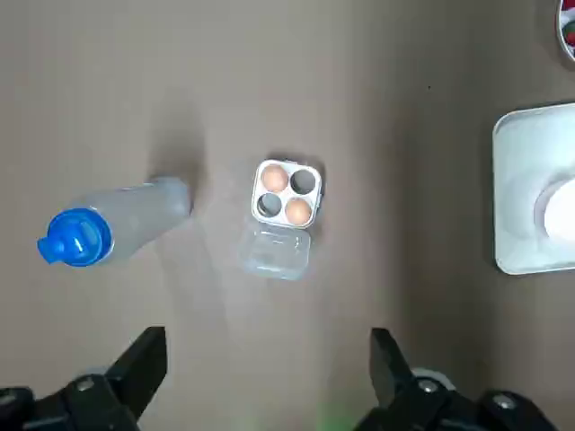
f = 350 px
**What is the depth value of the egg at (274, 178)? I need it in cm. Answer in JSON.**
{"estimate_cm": 54.5}

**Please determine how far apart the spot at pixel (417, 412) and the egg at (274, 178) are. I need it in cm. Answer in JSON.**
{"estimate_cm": 47.8}

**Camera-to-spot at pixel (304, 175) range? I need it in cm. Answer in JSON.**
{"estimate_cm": 56.6}

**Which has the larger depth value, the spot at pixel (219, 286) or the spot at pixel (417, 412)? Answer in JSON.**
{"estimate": "spot at pixel (219, 286)"}

